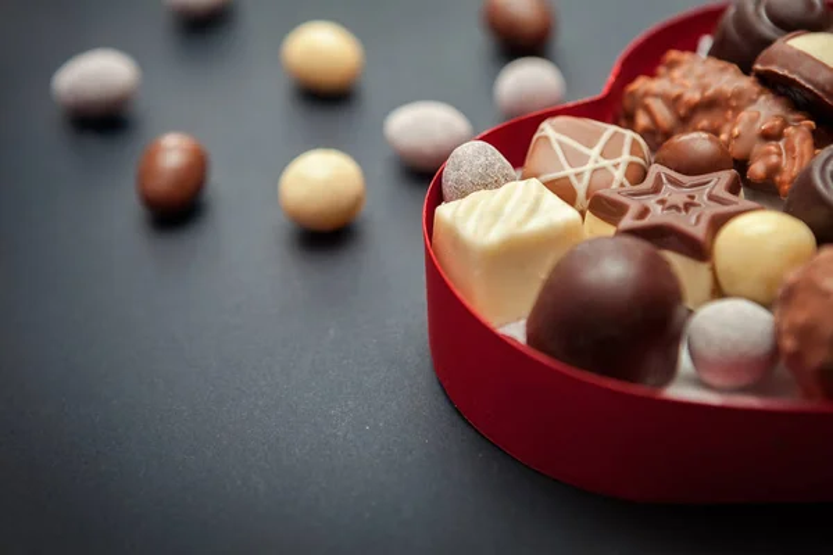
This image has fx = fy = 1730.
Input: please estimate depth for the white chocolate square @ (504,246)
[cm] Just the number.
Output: 32.2
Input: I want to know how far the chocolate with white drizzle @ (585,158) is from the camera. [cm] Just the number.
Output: 34.6
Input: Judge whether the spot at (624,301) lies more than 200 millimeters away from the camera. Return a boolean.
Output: True
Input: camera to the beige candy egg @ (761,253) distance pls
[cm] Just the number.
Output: 31.1
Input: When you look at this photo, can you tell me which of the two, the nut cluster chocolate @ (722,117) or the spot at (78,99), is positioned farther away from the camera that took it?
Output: spot at (78,99)
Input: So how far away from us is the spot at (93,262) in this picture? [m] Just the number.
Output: 0.380
